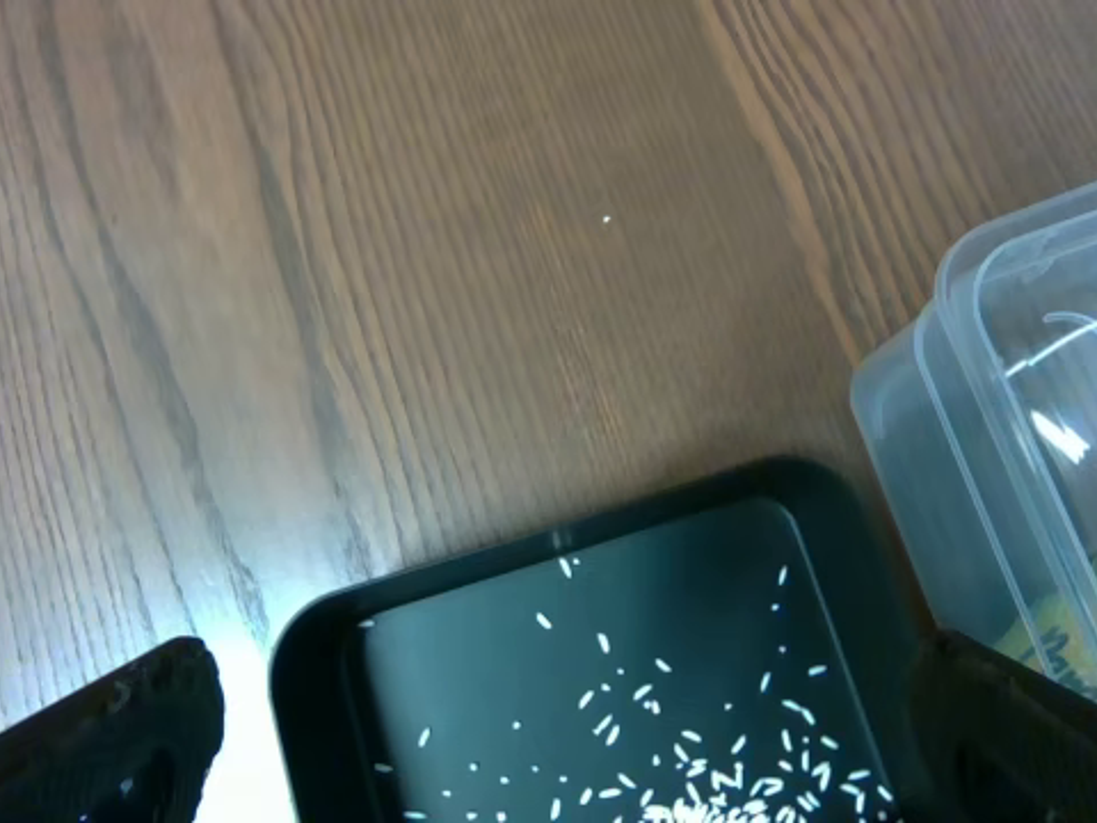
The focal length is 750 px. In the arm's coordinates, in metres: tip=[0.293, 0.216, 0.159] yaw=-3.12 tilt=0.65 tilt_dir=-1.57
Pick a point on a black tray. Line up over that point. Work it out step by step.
Black tray: at (439, 664)
Where the gripper would land: (543, 604)
Offset right in the picture ≈ -0.035 m
Offset up in the picture ≈ -0.021 m
Picture right, in the arm's axes = (cos(yaw), sin(yaw)) = (cos(-3.12), sin(-3.12)) = (-1.000, -0.022)
Picture up, in the arm's axes = (-sin(yaw), cos(yaw)) = (0.022, -1.000)
Move = offset right × picture right + offset up × picture up = -0.035 × (-1.000, -0.022) + (-0.021) × (0.022, -1.000) = (0.035, 0.022) m
Target = tip + move = (0.293, 0.216) + (0.035, 0.022) = (0.328, 0.238) m
Distance to move = √(0.035² + 0.022²) = 0.041 m
Lined up already (within 0.02 m)? 0.041 ≥ 0.02, so no
